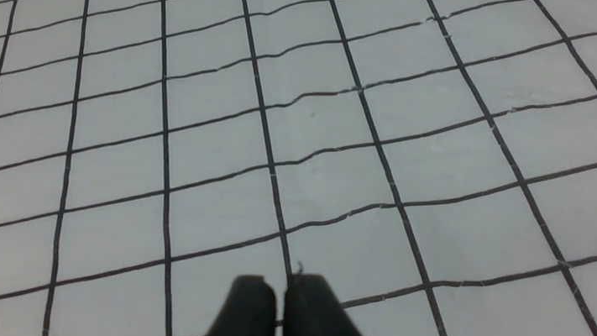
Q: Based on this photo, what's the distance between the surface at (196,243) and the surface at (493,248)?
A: Approx. 11.5 cm
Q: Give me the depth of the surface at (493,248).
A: Approx. 28.5 cm
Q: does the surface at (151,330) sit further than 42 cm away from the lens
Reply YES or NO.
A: NO
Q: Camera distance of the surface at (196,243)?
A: Approx. 30.6 cm
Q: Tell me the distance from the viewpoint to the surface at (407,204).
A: Approx. 30.5 cm
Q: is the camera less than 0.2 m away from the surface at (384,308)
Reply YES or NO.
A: NO
